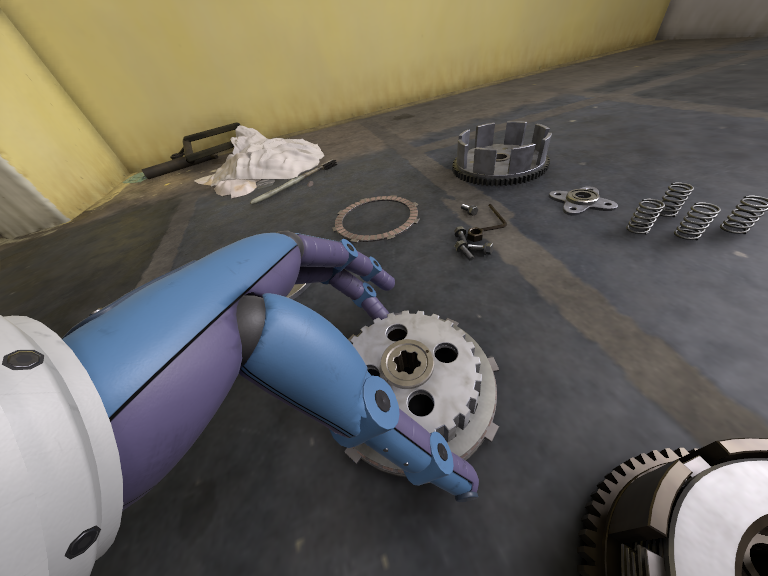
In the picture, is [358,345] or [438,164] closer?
[358,345]

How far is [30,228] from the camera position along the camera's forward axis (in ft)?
1.68

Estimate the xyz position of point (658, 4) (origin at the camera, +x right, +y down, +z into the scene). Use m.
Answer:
(0.938, -0.968, 0.928)

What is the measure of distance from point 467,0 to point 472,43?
9.5 cm

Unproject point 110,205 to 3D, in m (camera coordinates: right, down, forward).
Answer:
(-0.565, -0.170, 0.562)

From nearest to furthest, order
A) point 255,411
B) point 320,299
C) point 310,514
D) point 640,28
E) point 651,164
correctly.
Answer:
point 310,514
point 255,411
point 320,299
point 651,164
point 640,28

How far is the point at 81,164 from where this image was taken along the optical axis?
0.58 m

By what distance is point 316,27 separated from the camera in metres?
0.67

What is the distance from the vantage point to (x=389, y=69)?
2.551 feet

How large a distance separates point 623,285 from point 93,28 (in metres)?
1.01

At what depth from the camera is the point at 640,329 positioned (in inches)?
7.67

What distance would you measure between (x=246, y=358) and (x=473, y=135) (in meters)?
0.61

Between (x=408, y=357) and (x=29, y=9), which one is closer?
(x=408, y=357)

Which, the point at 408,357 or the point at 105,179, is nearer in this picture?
the point at 408,357

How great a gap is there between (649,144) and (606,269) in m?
0.32

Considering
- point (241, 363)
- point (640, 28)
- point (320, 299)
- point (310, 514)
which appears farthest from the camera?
point (640, 28)

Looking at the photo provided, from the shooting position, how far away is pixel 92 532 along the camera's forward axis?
43 millimetres

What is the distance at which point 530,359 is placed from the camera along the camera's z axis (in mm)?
191

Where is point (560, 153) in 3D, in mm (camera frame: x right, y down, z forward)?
(276, -210, 425)

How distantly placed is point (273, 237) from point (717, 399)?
0.26m

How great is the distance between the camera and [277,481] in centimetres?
16.0

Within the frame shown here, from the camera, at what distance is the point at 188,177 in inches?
24.51

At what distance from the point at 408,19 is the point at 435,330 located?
0.92 m
